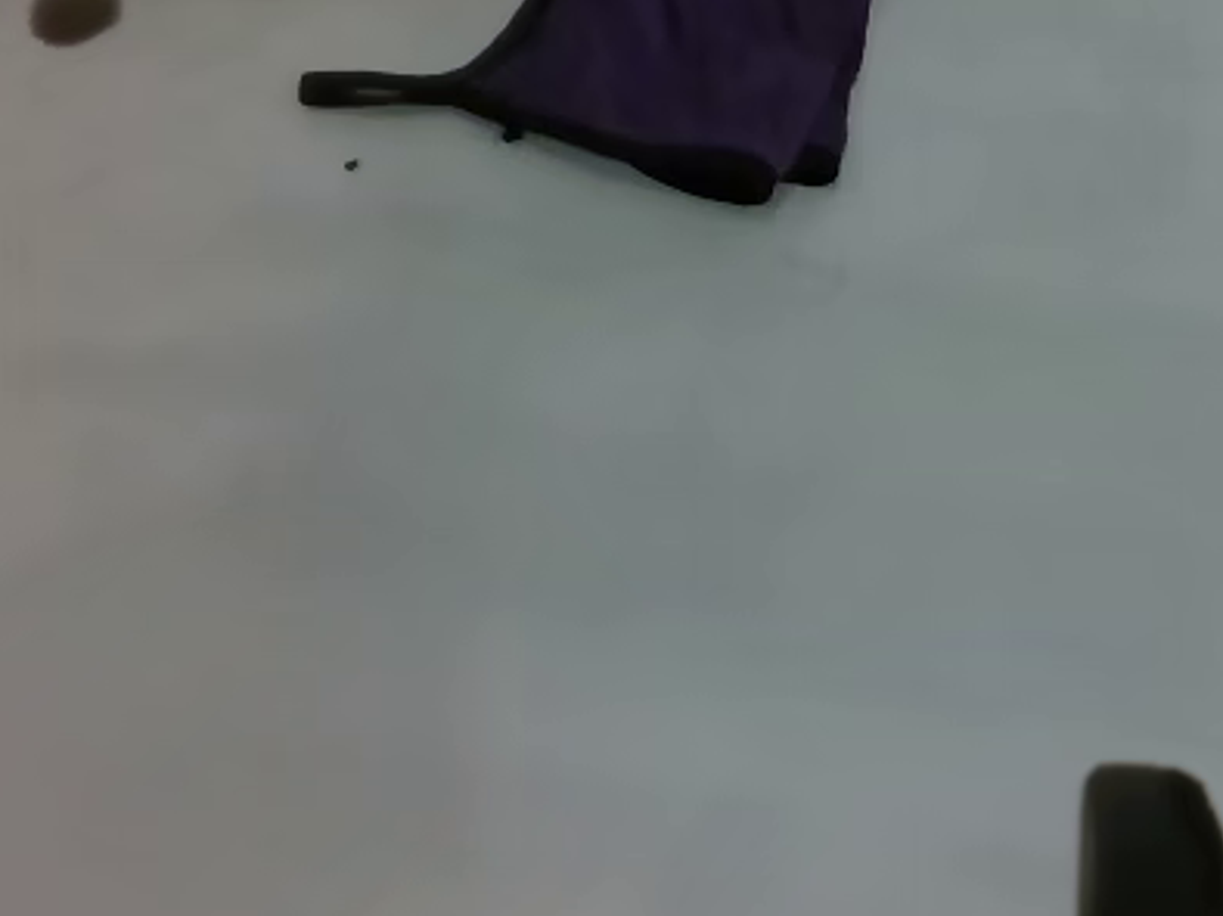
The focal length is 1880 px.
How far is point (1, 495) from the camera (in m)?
0.511
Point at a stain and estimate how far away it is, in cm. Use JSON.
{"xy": [79, 7], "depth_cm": 59.8}
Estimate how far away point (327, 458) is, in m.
0.519
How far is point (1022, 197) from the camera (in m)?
0.571
